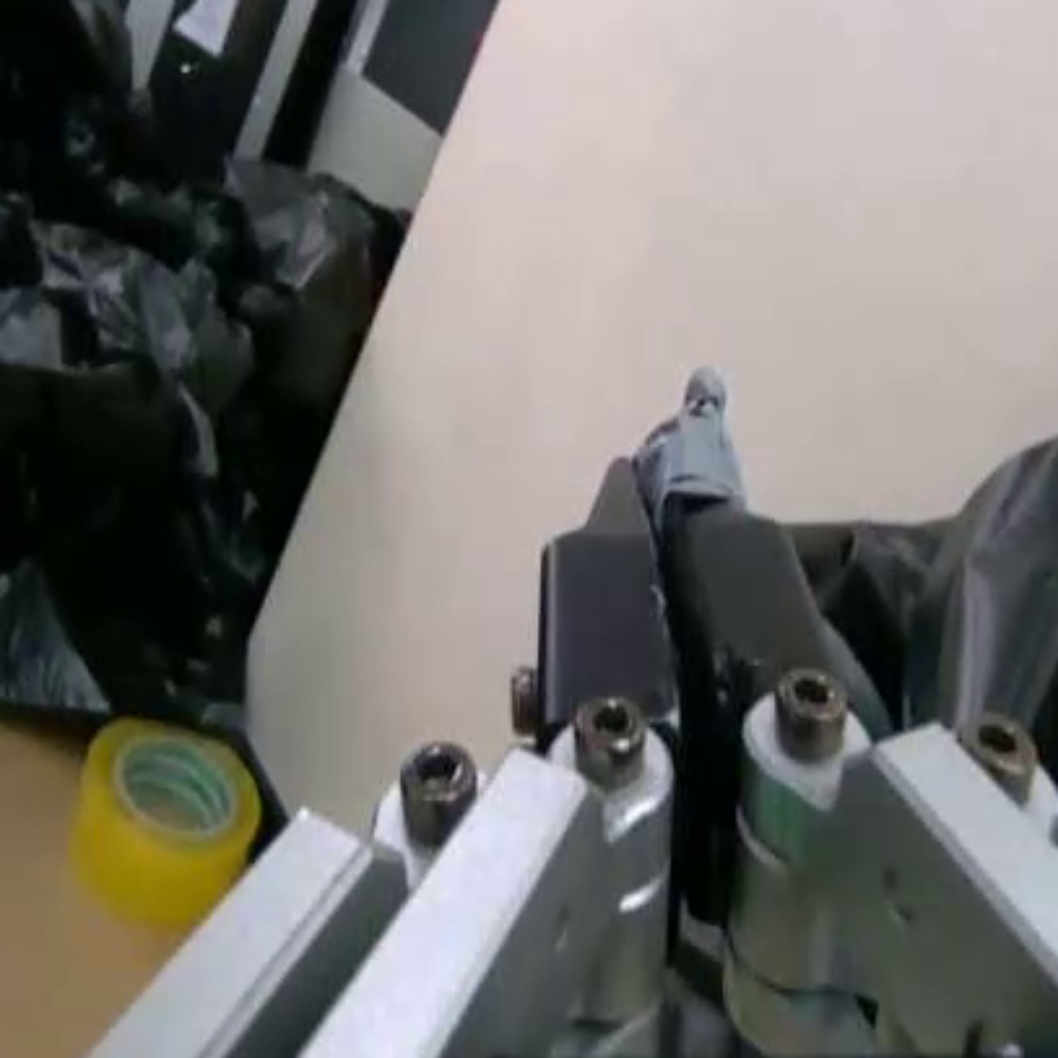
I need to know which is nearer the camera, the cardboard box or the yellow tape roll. The cardboard box is closest.
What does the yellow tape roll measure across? Somewhere near 110 mm.
